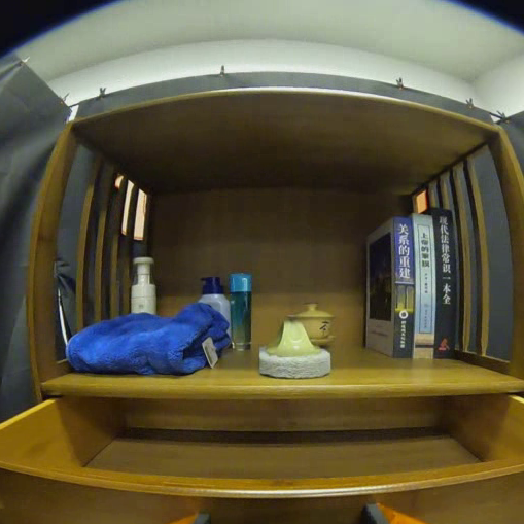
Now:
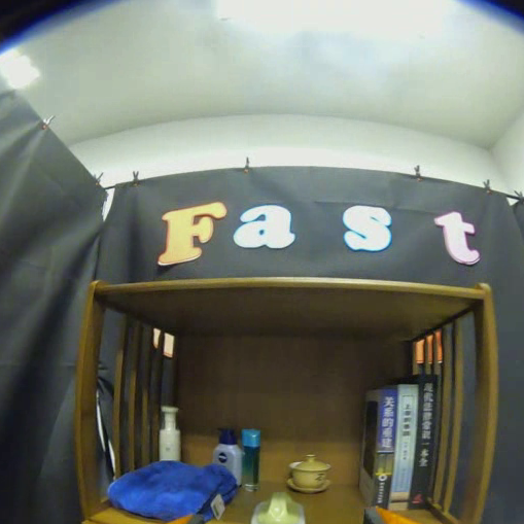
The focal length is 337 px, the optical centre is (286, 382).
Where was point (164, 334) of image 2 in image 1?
[138, 190]
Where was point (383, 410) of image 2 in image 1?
[397, 238]
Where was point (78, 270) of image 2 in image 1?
[38, 173]
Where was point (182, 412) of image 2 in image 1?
[158, 268]
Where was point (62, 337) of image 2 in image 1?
[21, 237]
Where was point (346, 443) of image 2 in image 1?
[348, 295]
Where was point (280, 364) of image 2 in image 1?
[268, 215]
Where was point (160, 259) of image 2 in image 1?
hidden
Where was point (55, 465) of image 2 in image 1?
[17, 377]
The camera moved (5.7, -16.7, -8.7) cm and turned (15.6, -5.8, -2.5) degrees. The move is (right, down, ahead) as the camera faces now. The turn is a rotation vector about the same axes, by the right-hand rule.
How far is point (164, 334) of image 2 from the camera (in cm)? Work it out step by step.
Match in image 1: (138, 190)
Lens distortion: too large to triangulate
Estimated depth ≈ 72.1 cm
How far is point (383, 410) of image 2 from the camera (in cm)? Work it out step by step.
Match in image 1: (397, 238)
Lens distortion: too large to triangulate
Estimated depth ≈ 56.9 cm
